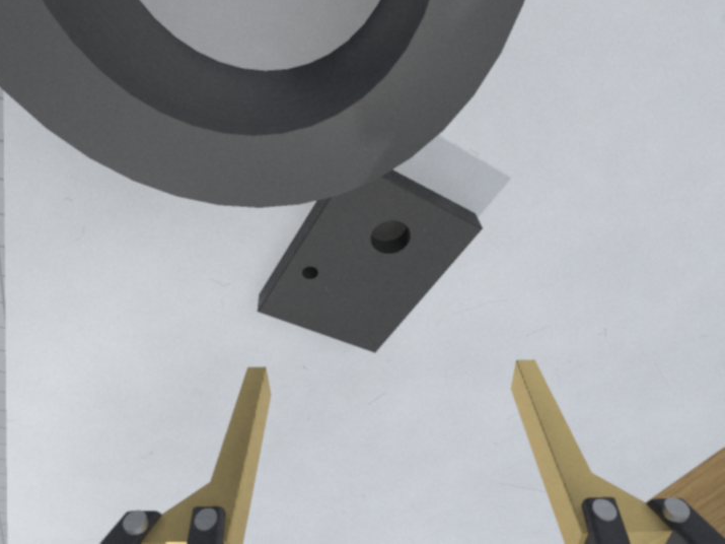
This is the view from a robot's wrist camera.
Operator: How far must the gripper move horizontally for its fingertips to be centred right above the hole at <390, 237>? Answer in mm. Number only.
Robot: 18
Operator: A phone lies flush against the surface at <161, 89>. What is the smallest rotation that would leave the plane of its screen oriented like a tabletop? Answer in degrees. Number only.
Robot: 90
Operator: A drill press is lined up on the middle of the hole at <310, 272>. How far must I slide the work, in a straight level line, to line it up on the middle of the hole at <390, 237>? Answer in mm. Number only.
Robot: 33
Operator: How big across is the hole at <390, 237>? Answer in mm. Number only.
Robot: 15
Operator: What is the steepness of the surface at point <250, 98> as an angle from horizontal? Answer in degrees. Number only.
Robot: 90
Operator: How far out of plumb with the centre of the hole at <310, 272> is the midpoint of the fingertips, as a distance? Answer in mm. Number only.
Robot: 23
